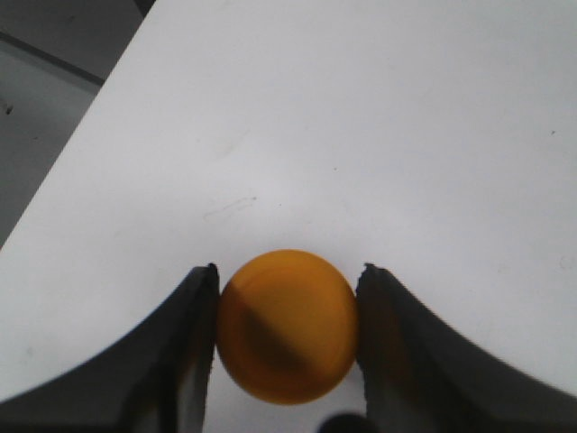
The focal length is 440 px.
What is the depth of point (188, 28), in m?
0.221
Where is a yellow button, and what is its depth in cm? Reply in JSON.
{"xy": [287, 327], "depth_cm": 11.7}
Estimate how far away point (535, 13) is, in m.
0.218
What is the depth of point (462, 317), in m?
0.186
